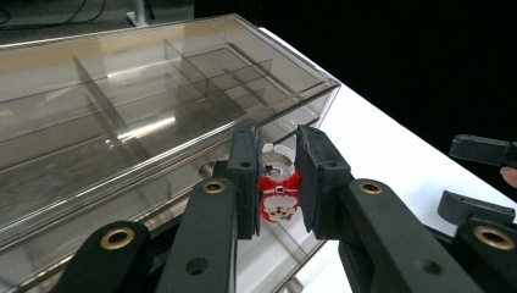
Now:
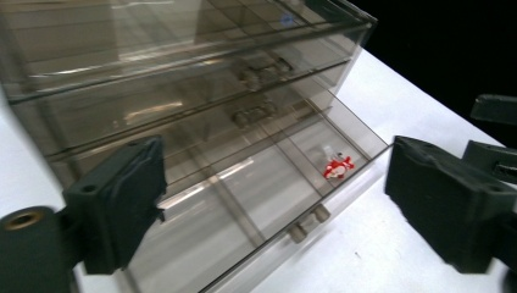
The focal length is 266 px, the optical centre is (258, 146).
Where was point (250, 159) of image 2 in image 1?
hidden
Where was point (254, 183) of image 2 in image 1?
hidden
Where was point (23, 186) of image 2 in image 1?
out of view
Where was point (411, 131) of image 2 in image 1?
[389, 172]
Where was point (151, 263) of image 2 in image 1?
out of view
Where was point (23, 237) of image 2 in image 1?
on the gripper
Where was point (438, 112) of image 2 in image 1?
[415, 147]
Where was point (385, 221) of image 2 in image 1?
hidden
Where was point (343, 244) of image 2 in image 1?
out of view
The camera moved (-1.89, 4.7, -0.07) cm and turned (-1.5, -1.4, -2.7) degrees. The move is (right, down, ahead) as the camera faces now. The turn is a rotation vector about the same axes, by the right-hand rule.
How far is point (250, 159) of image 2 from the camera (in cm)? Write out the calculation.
Same point in image 1: hidden, so can't triangulate
Depth ≈ 22.2 cm
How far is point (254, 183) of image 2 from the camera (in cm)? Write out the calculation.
Same point in image 1: hidden, so can't triangulate
Depth ≈ 20.8 cm
